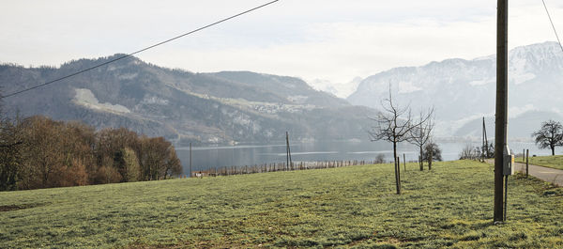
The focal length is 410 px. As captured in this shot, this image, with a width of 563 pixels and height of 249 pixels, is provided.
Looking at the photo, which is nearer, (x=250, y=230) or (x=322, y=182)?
(x=250, y=230)

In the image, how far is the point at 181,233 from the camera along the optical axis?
16812mm

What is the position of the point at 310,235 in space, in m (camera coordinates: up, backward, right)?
(-3.98, -14.76, 1.03)

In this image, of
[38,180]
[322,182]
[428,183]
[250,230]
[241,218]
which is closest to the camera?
[250,230]

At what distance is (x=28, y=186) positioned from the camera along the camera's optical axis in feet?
224

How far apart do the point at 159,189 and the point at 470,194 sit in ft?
97.6

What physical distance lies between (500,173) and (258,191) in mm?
21248

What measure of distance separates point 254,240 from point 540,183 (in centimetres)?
1970

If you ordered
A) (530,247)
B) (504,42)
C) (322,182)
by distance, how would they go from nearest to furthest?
(530,247)
(504,42)
(322,182)

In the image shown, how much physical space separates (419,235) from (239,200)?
15222 millimetres

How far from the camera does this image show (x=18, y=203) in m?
33.6

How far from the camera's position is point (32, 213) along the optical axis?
25.9m

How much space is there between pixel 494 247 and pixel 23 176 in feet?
224

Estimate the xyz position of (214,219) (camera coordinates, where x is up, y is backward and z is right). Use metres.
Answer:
(-4.56, -19.77, -3.23)

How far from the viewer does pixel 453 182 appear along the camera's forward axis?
95.8 ft

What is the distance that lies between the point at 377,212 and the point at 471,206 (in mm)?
4109

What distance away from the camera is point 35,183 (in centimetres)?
7012

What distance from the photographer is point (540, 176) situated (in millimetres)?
29719

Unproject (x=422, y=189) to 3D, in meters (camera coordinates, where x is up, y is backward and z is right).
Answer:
(-4.19, -26.58, 9.14)

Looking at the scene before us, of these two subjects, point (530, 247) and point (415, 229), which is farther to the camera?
point (415, 229)

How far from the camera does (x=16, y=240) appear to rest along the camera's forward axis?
17.6 metres

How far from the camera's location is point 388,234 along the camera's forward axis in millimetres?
13789

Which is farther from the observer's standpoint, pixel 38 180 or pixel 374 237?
pixel 38 180
